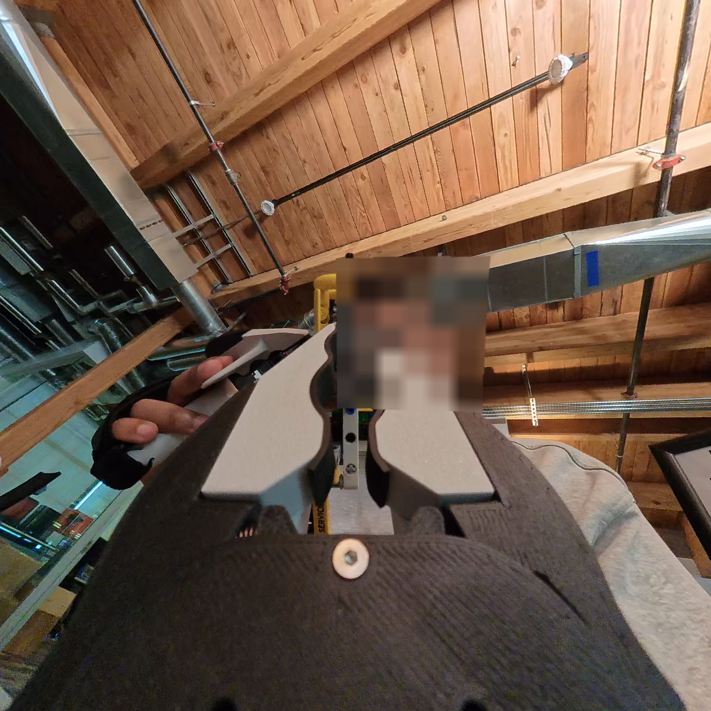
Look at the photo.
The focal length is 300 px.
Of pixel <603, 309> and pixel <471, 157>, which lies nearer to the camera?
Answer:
pixel <471, 157>
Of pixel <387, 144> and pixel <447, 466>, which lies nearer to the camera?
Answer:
pixel <447, 466>
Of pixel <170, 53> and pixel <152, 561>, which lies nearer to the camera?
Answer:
pixel <152, 561>
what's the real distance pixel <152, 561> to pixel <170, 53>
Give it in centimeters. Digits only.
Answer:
350
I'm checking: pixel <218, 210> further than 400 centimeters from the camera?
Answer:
no
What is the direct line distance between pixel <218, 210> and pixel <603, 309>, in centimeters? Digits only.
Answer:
364
